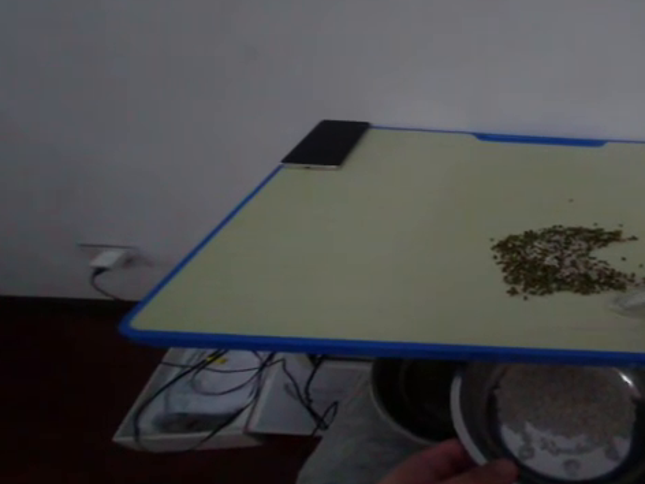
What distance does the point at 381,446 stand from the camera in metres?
0.410

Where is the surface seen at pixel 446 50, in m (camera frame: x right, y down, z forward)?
(0.155, -0.348, 0.565)

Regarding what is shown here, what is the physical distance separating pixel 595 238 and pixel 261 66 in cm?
66.6

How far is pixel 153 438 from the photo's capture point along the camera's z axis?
97.2 centimetres

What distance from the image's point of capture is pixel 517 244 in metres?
0.381

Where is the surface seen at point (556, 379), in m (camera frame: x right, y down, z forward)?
(0.187, 0.159, 0.335)

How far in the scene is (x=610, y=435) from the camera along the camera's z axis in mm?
288

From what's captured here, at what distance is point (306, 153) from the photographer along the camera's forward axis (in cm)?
59.1

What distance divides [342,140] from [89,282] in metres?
0.773

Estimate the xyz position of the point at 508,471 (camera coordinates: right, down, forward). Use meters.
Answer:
(0.103, 0.180, 0.244)

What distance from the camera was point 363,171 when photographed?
54.3 centimetres

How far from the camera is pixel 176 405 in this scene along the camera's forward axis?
107.7cm

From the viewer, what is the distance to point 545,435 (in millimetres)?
304

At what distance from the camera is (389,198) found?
491 millimetres

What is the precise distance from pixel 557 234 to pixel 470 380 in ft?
0.633

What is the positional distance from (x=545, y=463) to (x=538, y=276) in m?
0.182
